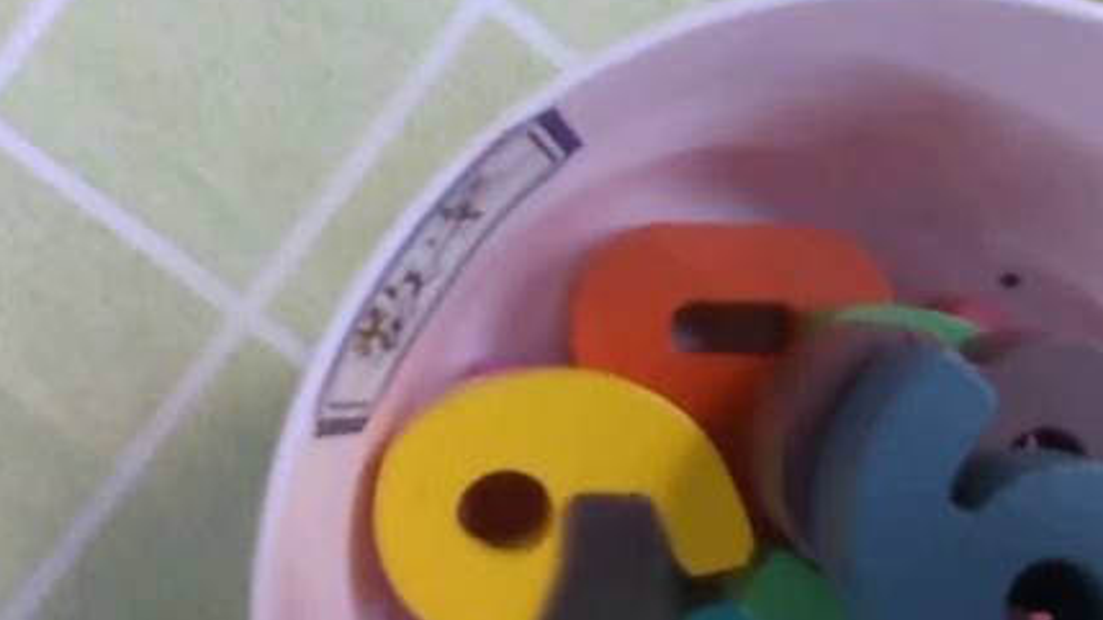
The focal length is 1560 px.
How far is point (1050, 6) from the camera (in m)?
0.15
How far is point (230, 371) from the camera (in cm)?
19.4
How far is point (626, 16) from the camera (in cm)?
19.6
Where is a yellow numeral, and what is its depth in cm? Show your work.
Position in the image: (538, 490)
Endpoints: (381, 556), (707, 437)
Size in pixels = sqrt((707 - 381)^2 + (556 - 437)^2) = 347 px
Actual size ≈ 3.7 cm
Distance = focal length * actual size / size in pixels = 1560 * 3.7 / 347 = 16.6 cm
